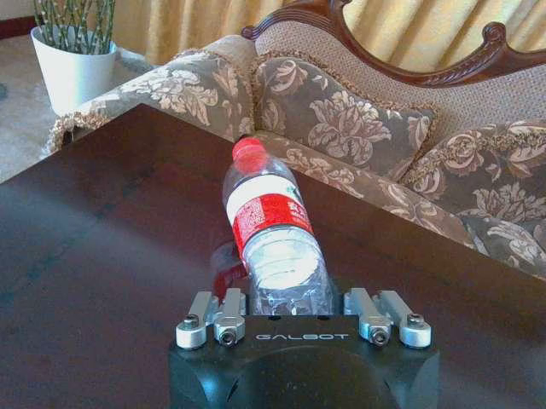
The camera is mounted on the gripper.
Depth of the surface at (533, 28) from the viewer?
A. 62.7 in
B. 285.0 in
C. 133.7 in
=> A. 62.7 in
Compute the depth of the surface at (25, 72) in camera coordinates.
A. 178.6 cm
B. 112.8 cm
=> A. 178.6 cm
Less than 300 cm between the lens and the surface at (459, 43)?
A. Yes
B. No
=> A. Yes
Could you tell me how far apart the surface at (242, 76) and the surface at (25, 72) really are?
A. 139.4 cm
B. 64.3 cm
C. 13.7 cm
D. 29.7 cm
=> A. 139.4 cm
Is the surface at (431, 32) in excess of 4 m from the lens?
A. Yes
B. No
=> B. No
